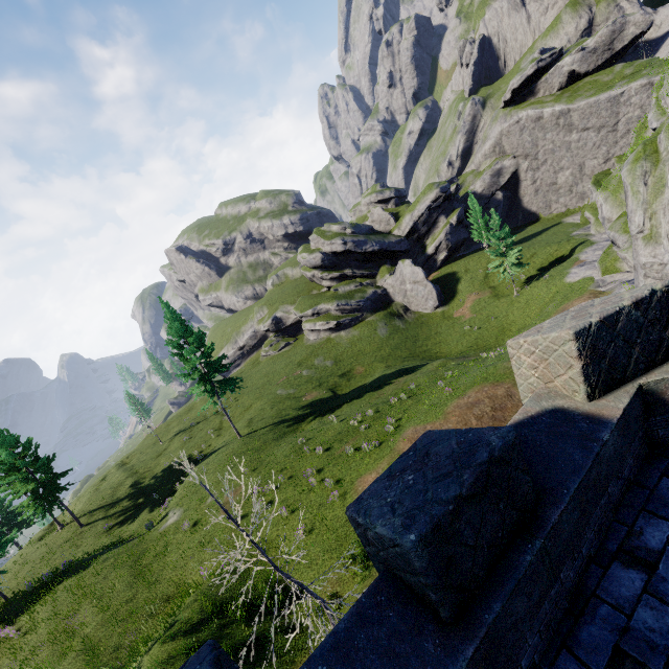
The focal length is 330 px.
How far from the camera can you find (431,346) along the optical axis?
43406mm

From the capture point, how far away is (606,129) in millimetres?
46156

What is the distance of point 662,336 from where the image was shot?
3859mm

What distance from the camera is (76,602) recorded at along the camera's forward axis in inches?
803

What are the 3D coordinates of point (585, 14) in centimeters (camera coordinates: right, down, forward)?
(4319, -5504, 5747)

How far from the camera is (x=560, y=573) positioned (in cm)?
307

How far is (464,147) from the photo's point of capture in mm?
68375

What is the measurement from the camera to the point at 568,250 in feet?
142

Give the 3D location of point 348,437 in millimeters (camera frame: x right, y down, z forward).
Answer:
(1062, 7748, 25172)

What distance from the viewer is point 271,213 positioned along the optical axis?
78.0 metres

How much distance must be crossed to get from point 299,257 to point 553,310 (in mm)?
39101

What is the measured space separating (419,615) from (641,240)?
26361 mm

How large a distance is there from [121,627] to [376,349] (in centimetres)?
3541

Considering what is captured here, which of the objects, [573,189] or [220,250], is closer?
[573,189]

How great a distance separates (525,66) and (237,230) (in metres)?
62.0

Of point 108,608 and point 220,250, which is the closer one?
point 108,608

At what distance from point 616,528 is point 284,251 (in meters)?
80.0

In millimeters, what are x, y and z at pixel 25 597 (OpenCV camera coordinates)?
(-21499, 18298, 23281)

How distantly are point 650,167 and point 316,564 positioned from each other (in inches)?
1183

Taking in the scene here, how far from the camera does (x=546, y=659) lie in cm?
294

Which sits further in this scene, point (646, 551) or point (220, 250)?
point (220, 250)

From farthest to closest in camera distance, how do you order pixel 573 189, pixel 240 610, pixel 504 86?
pixel 504 86 → pixel 573 189 → pixel 240 610

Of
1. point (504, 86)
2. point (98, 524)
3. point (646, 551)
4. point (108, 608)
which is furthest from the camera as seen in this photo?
point (504, 86)
